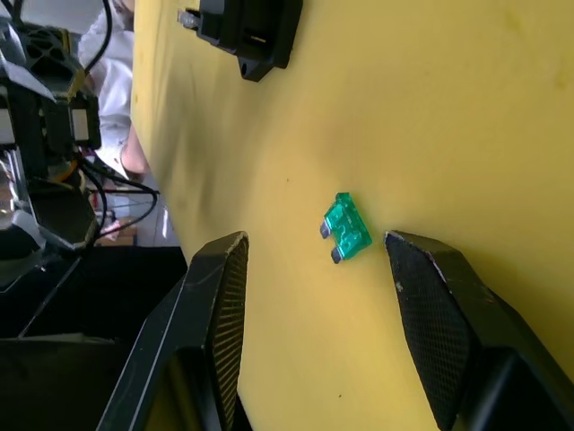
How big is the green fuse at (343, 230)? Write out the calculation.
Physical size ≈ 1.8 cm
Endpoints: (331, 206), (355, 255)
Size in pixels = √((355 − 331)² + (255 − 206)²) = 55 px
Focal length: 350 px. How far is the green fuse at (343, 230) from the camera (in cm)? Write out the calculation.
Distance from the camera = focal length × physical size ÷ size in pixels = 350 × 1.8 ÷ 55 = 11.5 cm
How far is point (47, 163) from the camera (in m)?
0.206
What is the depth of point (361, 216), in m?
0.110
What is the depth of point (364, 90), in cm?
10.8
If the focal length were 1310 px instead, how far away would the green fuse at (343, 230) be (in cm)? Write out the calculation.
Distance from the camera = focal length × physical size ÷ size in pixels = 1310 × 1.8 ÷ 55 = 42.9 cm
